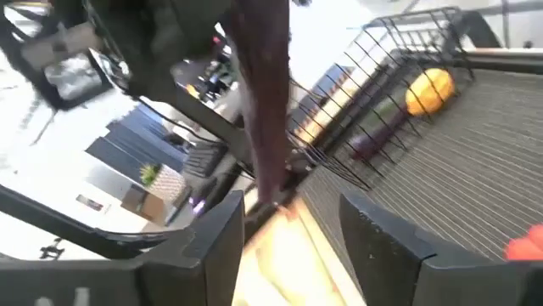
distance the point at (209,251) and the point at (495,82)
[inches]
19.3 inches
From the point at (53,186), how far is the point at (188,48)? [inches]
213.7 inches
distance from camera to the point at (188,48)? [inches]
5.4 inches
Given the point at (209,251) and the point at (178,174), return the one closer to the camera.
The point at (209,251)
